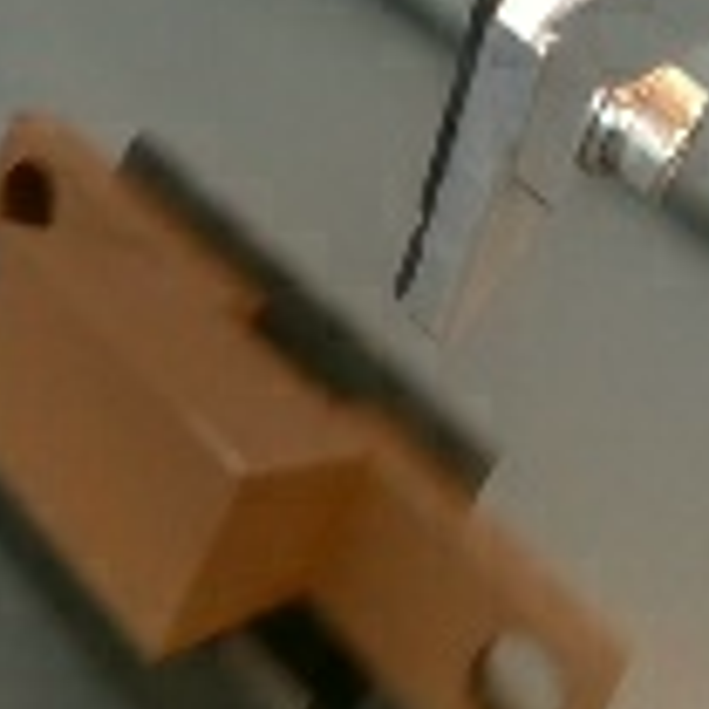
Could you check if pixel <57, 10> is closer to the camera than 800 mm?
Yes.

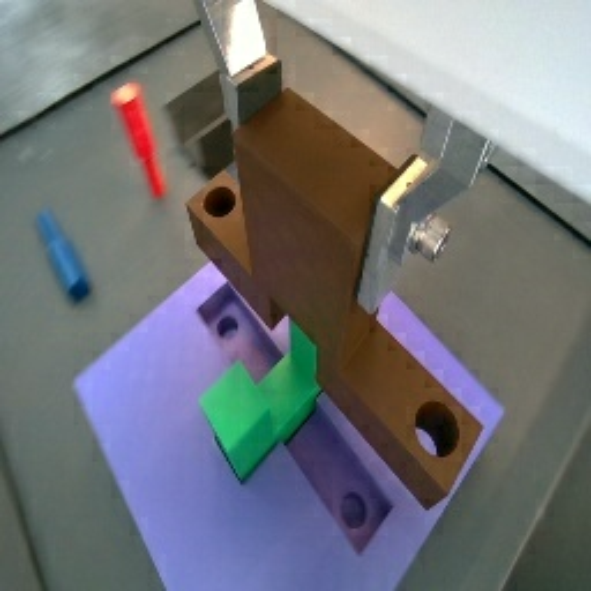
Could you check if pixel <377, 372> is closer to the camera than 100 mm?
No.

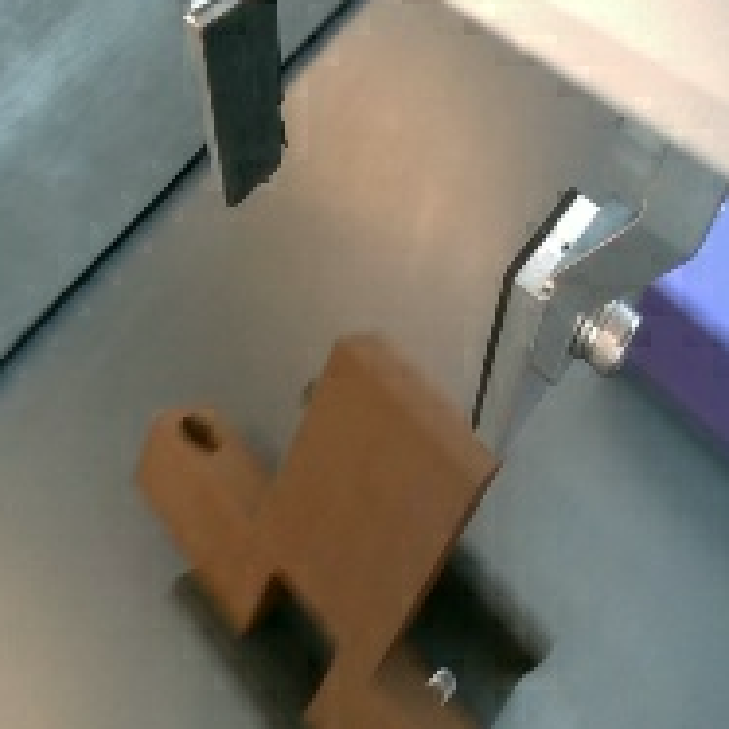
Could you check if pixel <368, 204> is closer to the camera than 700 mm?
Yes.

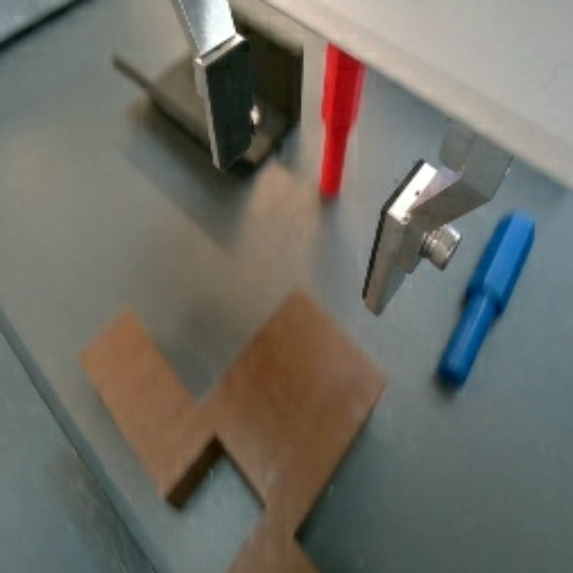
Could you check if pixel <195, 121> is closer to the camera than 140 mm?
No.

